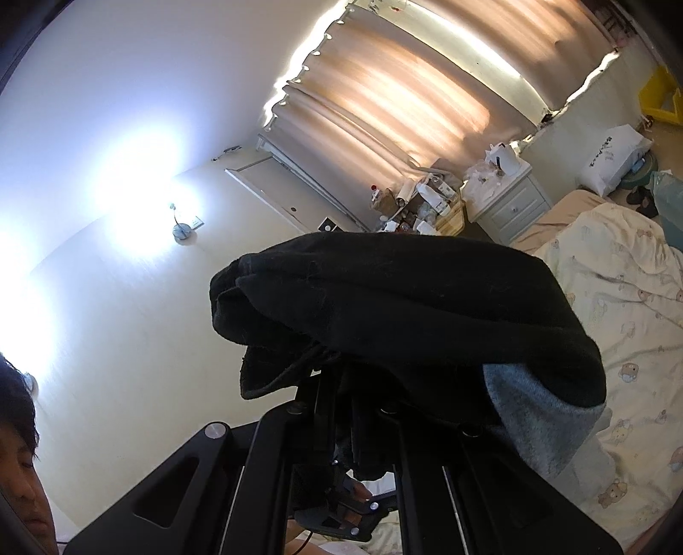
farther one between pixel 197,393 and pixel 556,256: pixel 197,393
nearer item, pixel 479,147 vs pixel 314,275: pixel 314,275
distance camera to pixel 418,256 (cm): 7.9
